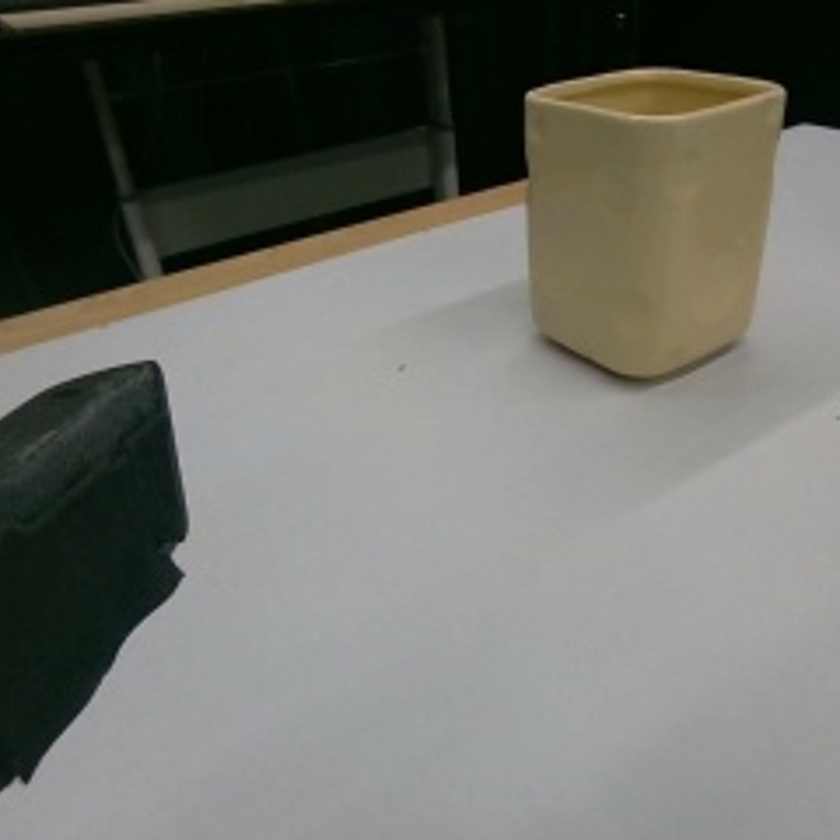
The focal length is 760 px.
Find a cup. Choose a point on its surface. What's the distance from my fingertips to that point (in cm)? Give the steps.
Where the fingertips would meet: pixel (533, 387), depth: about 10.8 cm
Cup: pixel (652, 141), depth: about 26.4 cm
Ahead = object depth - fingertip depth = 26.4 - 10.8 = 15.6 cm
Right of the fingertips: about 4.8 cm
Down from the fingertips: about -9.3 cm
Straight-line distance = sqrt(ahead^2 + right^2 + down^2) = sqrt(15.6^2 + 4.8^2 + (-9.3)^2) = 18.8 cm
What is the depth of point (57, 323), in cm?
42.6
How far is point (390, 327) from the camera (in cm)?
38.3
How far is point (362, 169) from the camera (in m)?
1.785
